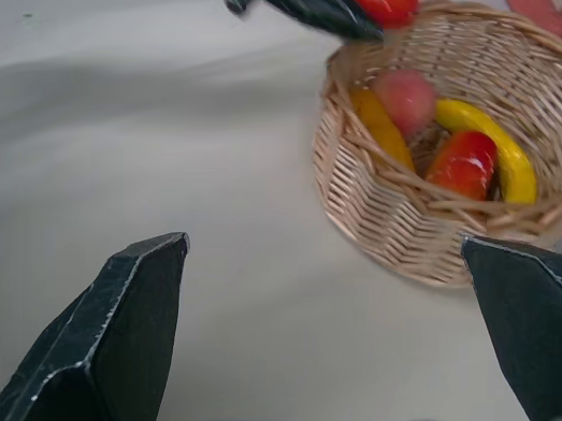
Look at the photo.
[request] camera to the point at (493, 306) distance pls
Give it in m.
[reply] About 0.088 m.
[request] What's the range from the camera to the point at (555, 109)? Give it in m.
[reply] About 0.314 m.
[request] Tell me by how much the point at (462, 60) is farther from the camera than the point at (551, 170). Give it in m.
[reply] About 0.048 m.
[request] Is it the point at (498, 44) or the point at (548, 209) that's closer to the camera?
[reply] The point at (548, 209).
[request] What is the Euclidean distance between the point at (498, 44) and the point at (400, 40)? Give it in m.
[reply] About 0.078 m.
